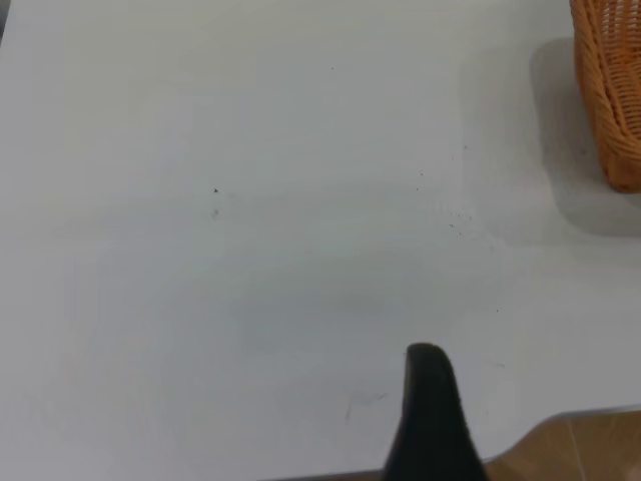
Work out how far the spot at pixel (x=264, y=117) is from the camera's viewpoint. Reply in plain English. The spot at pixel (x=264, y=117) appears at a camera distance of 52.8 cm.
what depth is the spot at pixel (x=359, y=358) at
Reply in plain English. The spot at pixel (x=359, y=358) appears at a camera distance of 43.4 cm.
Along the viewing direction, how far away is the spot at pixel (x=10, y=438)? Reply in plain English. The depth at the spot at pixel (x=10, y=438) is 42.5 cm.
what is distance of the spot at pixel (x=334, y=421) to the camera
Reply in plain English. From where the picture was taken, the spot at pixel (x=334, y=421) is about 41.6 cm away.
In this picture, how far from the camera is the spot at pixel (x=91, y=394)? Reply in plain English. Measured from the camera, the spot at pixel (x=91, y=394) is 43.5 cm away.
